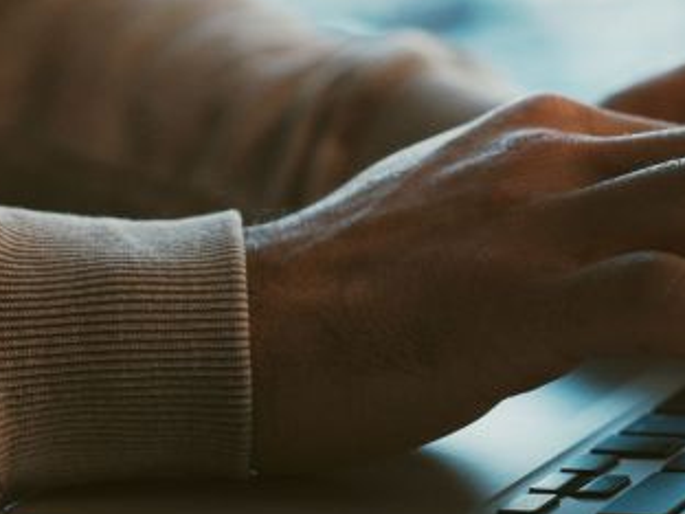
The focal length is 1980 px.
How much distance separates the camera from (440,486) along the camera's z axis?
524mm

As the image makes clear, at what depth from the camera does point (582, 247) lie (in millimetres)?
520

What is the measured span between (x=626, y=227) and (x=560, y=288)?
0.08ft

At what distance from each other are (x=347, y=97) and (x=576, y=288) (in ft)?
1.22

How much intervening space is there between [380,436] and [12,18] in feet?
1.80

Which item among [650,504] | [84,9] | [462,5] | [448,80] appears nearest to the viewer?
[650,504]

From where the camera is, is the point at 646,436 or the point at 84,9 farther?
the point at 84,9

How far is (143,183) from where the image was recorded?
925 mm

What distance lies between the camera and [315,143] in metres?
0.87

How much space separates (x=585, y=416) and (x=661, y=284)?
10cm

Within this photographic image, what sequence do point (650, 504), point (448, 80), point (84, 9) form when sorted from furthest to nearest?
point (84, 9) → point (448, 80) → point (650, 504)

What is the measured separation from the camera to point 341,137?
868 millimetres

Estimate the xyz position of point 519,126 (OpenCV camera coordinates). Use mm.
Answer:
(52, -39, 586)

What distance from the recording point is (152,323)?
538 mm

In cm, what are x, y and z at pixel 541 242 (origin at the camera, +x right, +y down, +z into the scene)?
(5, 0, 52)

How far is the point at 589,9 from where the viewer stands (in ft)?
15.6

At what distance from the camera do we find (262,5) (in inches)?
39.3

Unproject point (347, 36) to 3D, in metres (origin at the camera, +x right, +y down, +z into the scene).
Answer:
(0.00, -0.10, 0.93)

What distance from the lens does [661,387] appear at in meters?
0.64

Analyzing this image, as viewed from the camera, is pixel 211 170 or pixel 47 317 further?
pixel 211 170

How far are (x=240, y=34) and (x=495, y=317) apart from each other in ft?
1.53

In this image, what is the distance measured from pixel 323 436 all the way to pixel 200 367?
0.04 metres

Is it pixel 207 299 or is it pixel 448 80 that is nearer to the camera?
pixel 207 299
